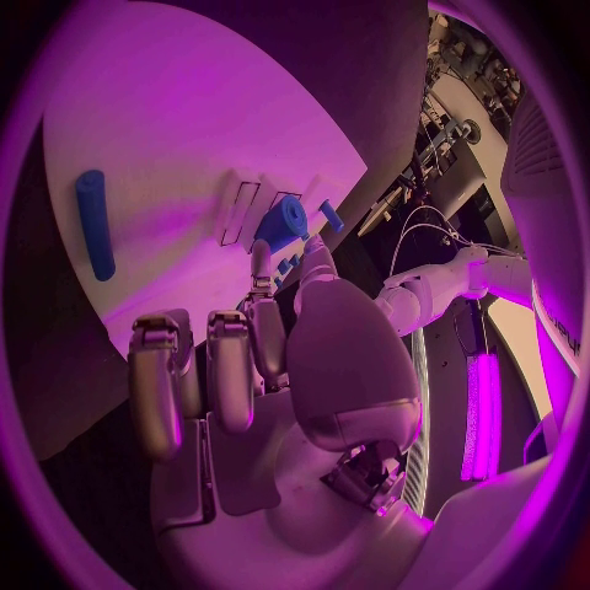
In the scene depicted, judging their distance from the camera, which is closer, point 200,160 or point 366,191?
point 200,160

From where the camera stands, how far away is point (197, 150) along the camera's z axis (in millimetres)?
73

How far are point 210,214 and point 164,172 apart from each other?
0.053 metres

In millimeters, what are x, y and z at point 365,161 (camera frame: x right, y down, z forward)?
(136, -192, 244)

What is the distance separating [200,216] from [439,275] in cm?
47.0

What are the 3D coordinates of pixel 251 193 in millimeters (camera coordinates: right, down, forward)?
(-31, -63, 117)

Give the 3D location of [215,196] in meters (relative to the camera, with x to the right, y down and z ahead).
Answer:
(-0.057, -0.060, 0.109)

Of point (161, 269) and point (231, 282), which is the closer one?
point (161, 269)

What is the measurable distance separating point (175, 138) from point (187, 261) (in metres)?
0.095

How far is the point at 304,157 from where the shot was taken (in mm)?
143

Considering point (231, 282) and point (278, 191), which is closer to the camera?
point (278, 191)

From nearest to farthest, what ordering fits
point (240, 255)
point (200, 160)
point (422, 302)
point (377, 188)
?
point (200, 160), point (240, 255), point (422, 302), point (377, 188)

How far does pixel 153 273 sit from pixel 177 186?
0.224 ft

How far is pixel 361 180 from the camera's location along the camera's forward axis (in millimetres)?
304

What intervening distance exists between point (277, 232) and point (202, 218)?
0.208ft

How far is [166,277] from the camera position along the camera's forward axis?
128 millimetres

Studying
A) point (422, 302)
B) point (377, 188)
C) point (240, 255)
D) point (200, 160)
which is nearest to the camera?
point (200, 160)

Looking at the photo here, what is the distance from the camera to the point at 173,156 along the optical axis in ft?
0.215

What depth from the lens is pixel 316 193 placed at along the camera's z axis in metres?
0.213

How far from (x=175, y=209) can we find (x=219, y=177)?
0.036 meters

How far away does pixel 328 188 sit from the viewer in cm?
22.9

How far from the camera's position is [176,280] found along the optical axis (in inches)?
5.64

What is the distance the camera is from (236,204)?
0.116 meters
